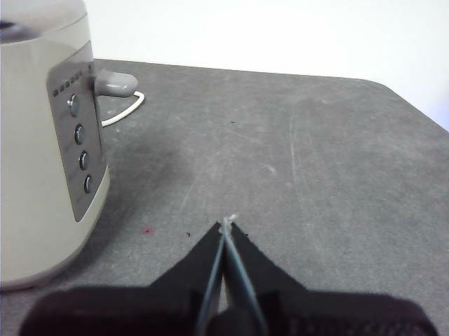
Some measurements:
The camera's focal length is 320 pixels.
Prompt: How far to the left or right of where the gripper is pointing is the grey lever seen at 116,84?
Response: About 0.086 m to the left, I think.

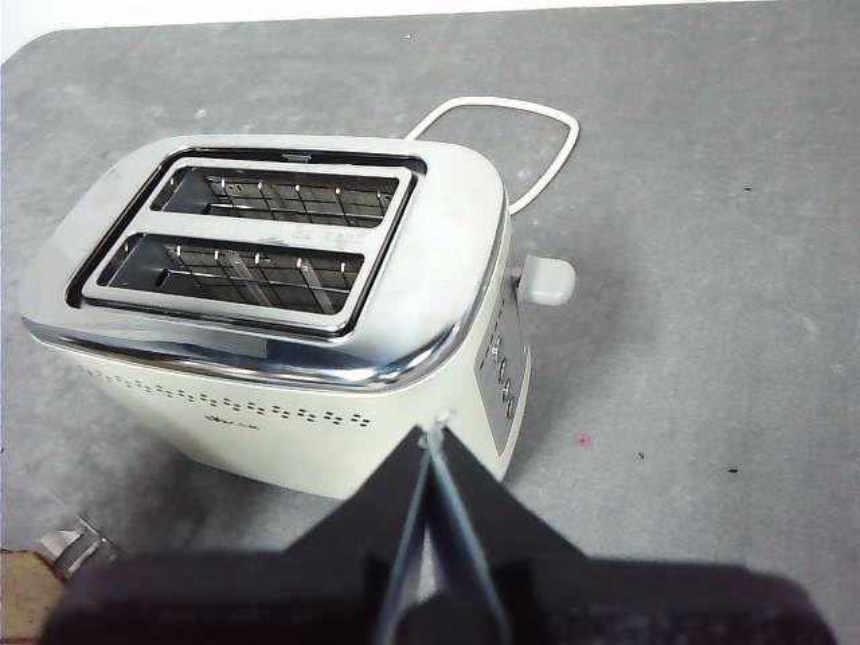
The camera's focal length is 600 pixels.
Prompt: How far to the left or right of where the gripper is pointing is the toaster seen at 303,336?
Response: About 0.060 m to the left, I think.

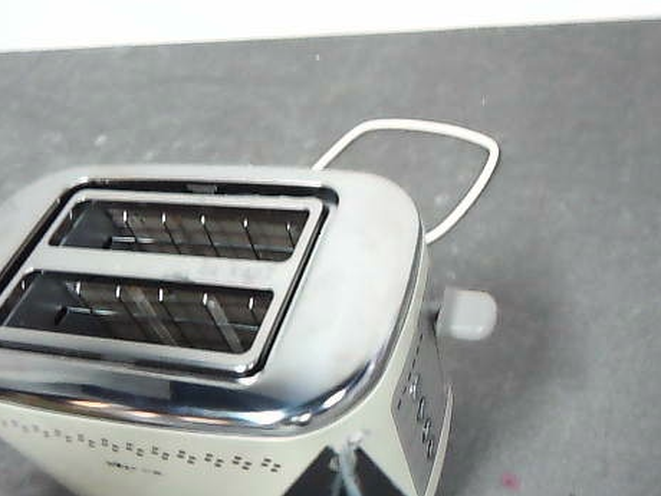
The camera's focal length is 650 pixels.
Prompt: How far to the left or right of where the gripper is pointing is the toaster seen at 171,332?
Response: About 0.098 m to the left, I think.

